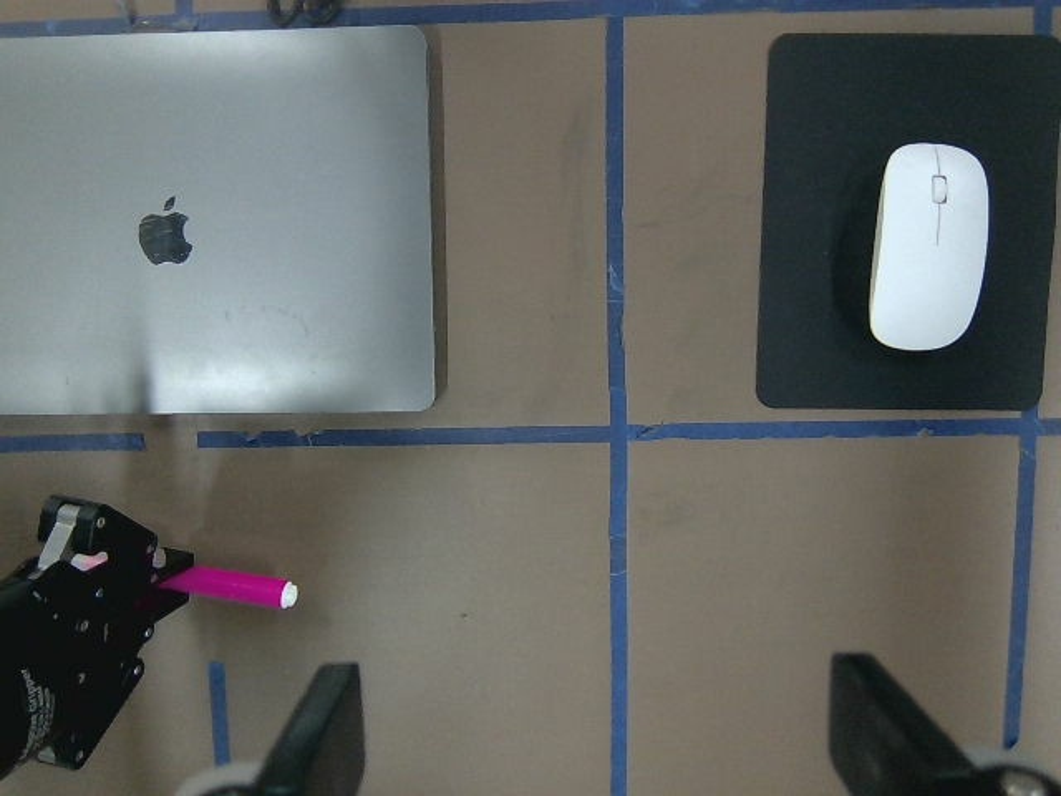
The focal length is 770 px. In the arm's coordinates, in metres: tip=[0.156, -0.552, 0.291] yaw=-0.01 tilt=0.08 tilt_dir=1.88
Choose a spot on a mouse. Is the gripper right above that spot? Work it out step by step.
Mouse: at (930, 247)
Spot straight below the gripper: (569, 479)
Gap right in the image ~ 0.194 m
Gap up in the image ~ 0.124 m
Image right, in the arm's axes = (cos(yaw), sin(yaw)) = (cos(-0.01), sin(-0.01)) = (1.000, -0.010)
Image up, in the arm's axes = (-sin(yaw), cos(yaw)) = (0.010, 1.000)
Move = gap right * image right + gap up * image up = 0.194 * (1.000, -0.010) + 0.124 * (0.010, 1.000) = (0.195, 0.122) m
Target = tip + move = (0.156, -0.552) + (0.195, 0.122) = (0.351, -0.430) m
Distance to move = sqrt(0.195**2 + 0.122**2) = 0.230 m
Lined up (within 0.02 m)? 0.230 >= 0.02, so no
